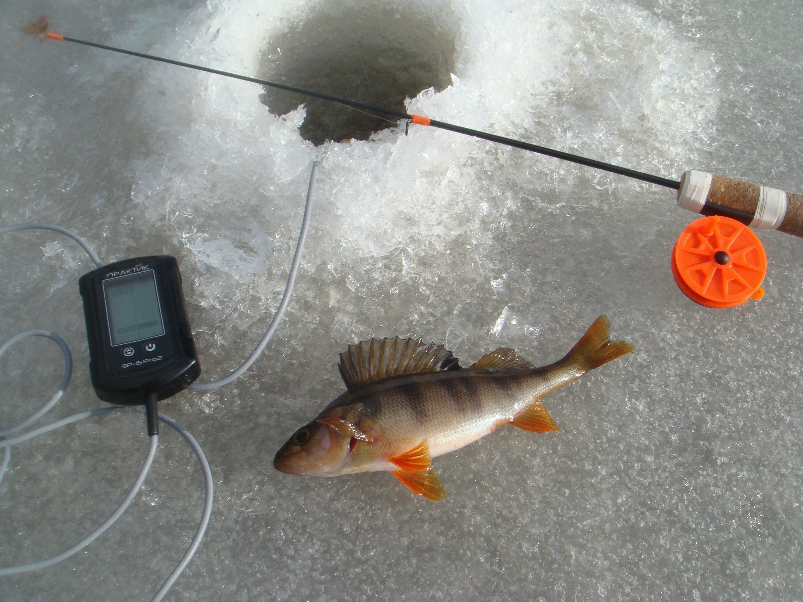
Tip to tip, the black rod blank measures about 18.2 in.
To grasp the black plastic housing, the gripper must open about 2.7 in.
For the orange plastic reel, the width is 2.6 in.
